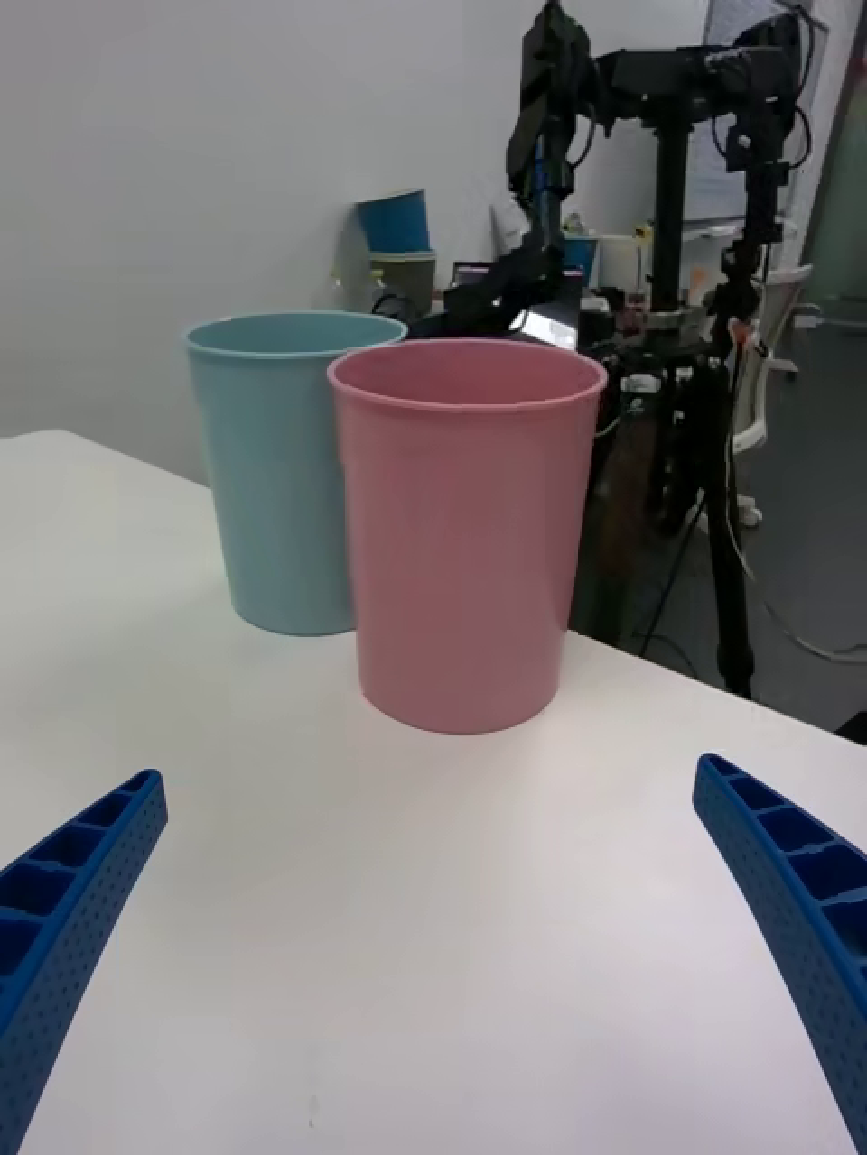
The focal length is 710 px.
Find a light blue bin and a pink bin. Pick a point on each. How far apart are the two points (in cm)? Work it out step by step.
Light blue bin: at (271, 471), depth ≈ 49.4 cm
Pink bin: at (466, 544), depth ≈ 39.4 cm
Difference across the image ≈ 14.1 cm
Depth difference = 49.4 − 39.4 = 10.0 cm
Distance = √(difference across the image² + depth difference²) = √(14.1² + 10.0²) = 17.3 cm
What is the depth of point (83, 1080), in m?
0.287
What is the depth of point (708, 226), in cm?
335.8
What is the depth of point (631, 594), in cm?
91.8
